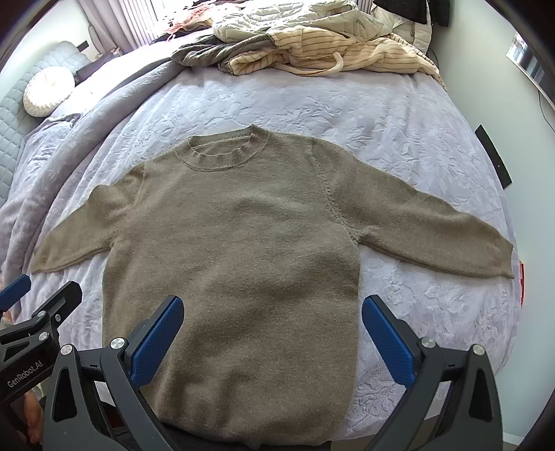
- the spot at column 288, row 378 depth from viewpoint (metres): 0.21
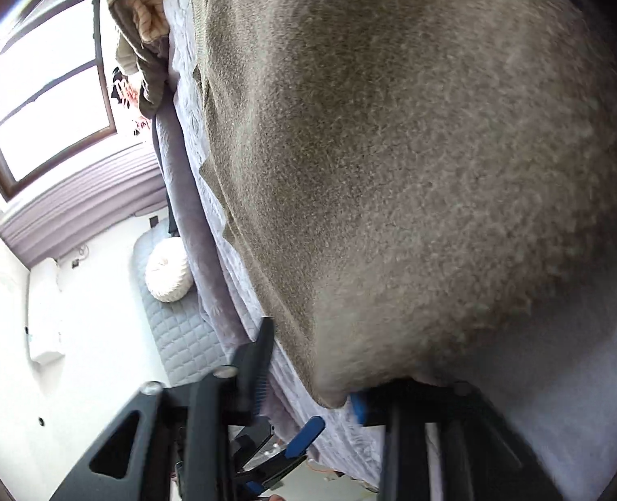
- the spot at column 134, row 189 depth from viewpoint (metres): 1.61
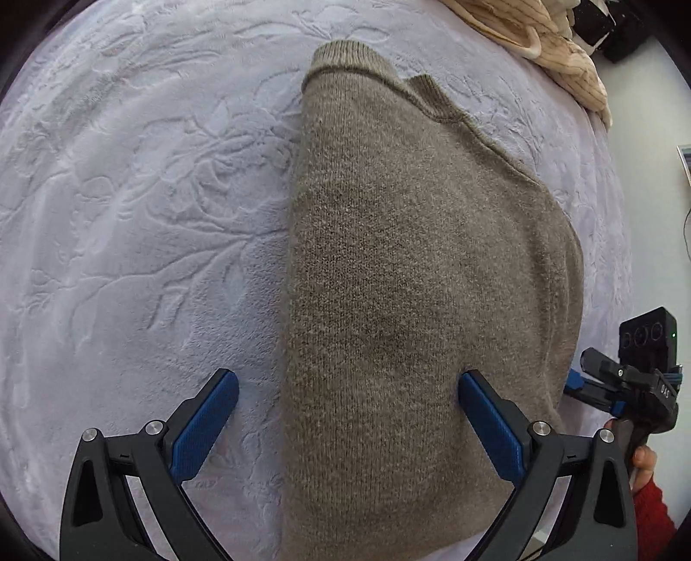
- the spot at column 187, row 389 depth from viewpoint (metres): 0.10
